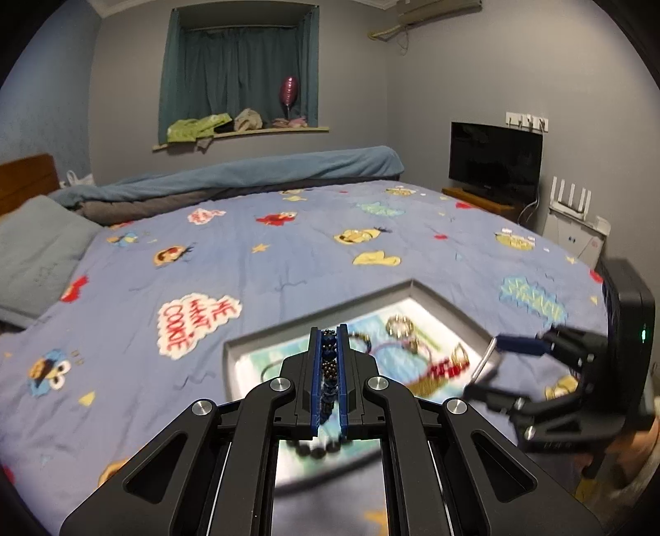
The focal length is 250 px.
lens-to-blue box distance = blue box not visible
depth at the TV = 49.3 inches
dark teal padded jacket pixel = no dark teal padded jacket visible
